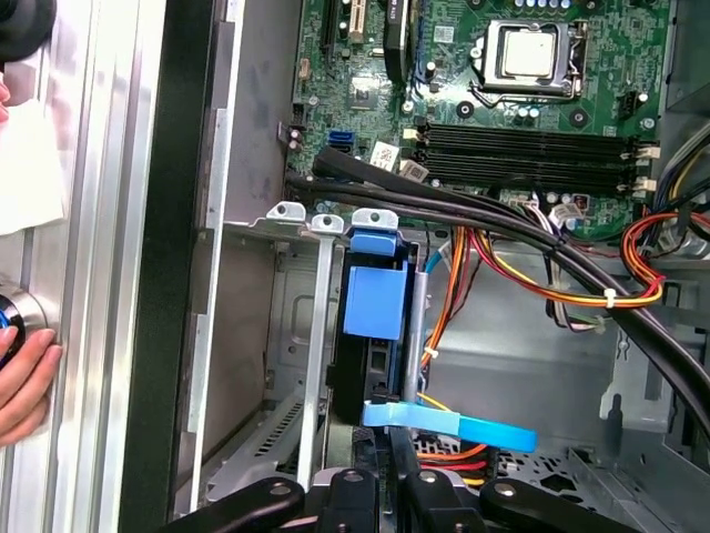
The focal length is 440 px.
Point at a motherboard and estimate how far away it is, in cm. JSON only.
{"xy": [524, 99], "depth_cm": 29.6}
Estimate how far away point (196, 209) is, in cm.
15.8
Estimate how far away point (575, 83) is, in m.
0.291
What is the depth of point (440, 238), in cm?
30.9
